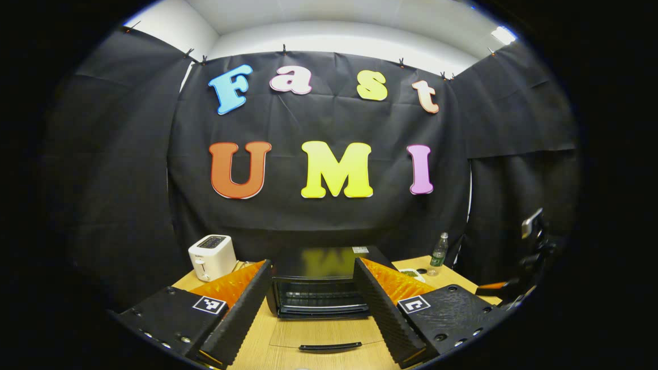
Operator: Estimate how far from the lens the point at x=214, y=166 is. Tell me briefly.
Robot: 0.700 meters.
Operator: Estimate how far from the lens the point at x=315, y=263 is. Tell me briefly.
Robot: 0.437 meters.
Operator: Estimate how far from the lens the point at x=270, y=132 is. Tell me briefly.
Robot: 0.753 meters.
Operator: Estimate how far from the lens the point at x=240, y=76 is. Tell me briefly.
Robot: 0.706 meters.
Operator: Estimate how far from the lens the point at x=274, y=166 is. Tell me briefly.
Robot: 0.750 meters.
